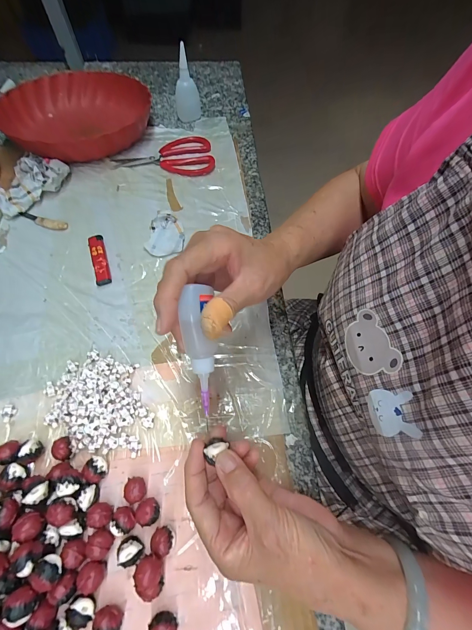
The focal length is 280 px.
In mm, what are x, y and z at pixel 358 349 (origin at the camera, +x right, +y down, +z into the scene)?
(99, 28, 225)

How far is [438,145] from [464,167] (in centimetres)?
3.5

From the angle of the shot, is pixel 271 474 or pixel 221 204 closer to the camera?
pixel 271 474

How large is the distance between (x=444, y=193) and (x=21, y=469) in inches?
15.79

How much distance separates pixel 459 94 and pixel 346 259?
0.13 metres

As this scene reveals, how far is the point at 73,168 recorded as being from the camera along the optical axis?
45.1 centimetres

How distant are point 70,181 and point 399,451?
0.55 metres

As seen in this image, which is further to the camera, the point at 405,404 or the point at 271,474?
the point at 271,474

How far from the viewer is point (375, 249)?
22.9 centimetres

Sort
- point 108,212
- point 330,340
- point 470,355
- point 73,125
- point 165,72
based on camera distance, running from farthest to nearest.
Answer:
point 165,72 > point 73,125 > point 108,212 > point 330,340 > point 470,355

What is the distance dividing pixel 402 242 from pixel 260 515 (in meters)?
0.22

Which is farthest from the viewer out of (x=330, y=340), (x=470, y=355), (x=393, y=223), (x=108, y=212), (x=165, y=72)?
(x=165, y=72)

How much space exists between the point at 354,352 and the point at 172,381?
0.18 meters

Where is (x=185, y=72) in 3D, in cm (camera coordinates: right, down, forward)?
(-8.9, -43.1, 49.4)

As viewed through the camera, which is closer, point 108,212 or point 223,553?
point 223,553

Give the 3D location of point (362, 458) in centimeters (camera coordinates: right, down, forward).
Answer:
(11.5, 13.0, 25.3)

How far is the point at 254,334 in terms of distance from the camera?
0.32 meters

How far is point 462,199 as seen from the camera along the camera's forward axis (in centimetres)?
18.0

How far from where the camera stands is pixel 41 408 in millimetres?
283

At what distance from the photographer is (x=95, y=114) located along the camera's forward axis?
1.844ft

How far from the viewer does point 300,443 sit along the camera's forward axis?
0.28 m

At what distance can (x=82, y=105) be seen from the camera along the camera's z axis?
0.55 meters

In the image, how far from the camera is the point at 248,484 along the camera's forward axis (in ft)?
0.61
